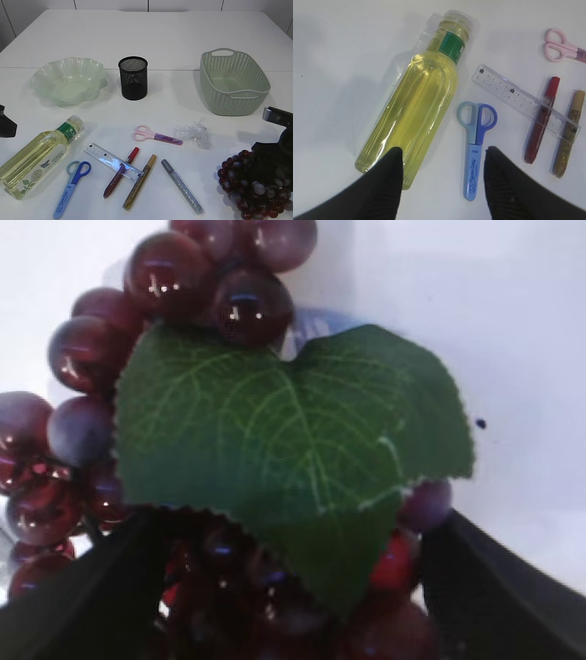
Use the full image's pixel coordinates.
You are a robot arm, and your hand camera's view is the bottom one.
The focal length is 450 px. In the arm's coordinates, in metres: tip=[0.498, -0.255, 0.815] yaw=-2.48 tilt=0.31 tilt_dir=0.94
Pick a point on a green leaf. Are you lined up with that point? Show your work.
Green leaf: at (293, 449)
Spot straight below the gripper: (290, 516)
Gap right in the image ≈ 0.008 m
Gap up in the image ≈ 0.039 m
Image right, in the arm's axes = (cos(yaw), sin(yaw)) = (cos(-2.48), sin(-2.48)) = (-0.789, -0.614)
Image up, in the arm's axes = (-sin(yaw), cos(yaw)) = (0.614, -0.789)
Move = gap right * image right + gap up * image up = 0.008 * (-0.789, -0.614) + 0.039 * (0.614, -0.789) = (0.018, -0.036) m
Goal = tip + move = (0.498, -0.255) + (0.018, -0.036) = (0.516, -0.291) m
Length of the move = sqrt(0.018^2 + (-0.036)^2) = 0.040 m
Lined up (within 0.02 m)? 0.040 >= 0.02, so no
